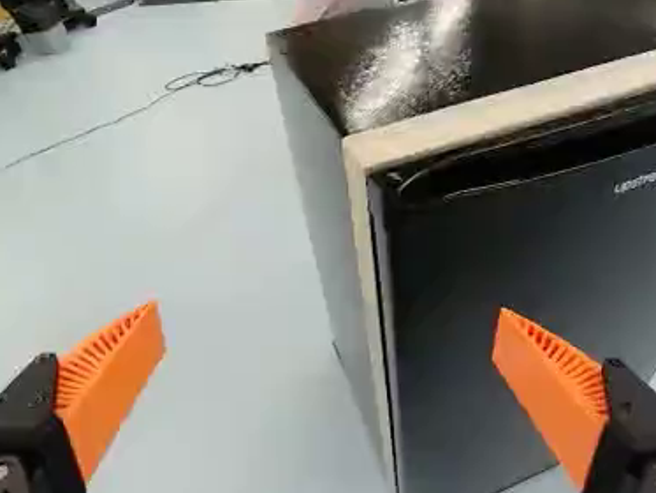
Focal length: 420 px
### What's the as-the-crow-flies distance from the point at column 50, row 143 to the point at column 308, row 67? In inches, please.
92.6 inches

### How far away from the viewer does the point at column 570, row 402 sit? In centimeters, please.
12.8 centimeters

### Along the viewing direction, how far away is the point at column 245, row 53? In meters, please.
2.958 meters

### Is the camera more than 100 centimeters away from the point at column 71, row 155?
yes

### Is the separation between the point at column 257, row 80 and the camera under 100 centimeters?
no

